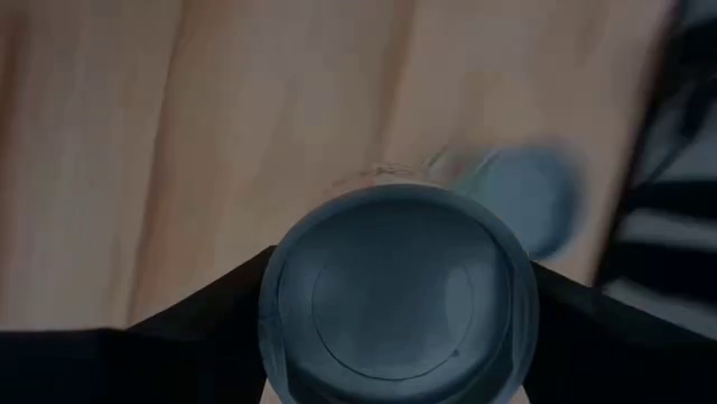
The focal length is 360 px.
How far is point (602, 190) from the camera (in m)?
0.278
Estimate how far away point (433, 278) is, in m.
0.082
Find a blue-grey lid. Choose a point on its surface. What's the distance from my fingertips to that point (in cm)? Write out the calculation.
Where the fingertips would meet: pixel (394, 269), depth ≈ 11.0 cm
Blue-grey lid: pixel (399, 301), depth ≈ 8.2 cm
Ahead = object depth - fingertip depth = 8.2 - 11.0 = -2.8 cm
Right of the fingertips ≈ -0.1 cm
Down from the fingertips ≈ 0.3 cm
Distance = sqrt(ahead^2 + right^2 + down^2) = sqrt((-2.8)^2 + (-0.1)^2 + 0.3^2) = 2.8 cm
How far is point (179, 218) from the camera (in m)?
0.211
